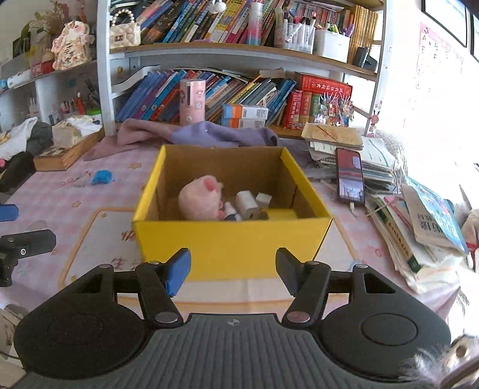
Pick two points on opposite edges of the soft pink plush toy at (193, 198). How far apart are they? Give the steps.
Real size ≈ 7.4 cm
Opposite edges: (178, 199), (221, 197)
Size in pixels = √((221 - 178)² + (199 - 197)²) = 43 px
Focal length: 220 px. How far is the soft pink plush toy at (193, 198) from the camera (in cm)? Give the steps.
Distance = focal length · real size / size in pixels = 220 · 7.4 / 43 = 37.9 cm
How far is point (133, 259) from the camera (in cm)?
32.5
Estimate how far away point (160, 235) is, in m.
0.24
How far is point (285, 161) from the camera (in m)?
0.41
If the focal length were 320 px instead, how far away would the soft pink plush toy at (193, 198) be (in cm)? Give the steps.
Distance = focal length · real size / size in pixels = 320 · 7.4 / 43 = 55.1 cm
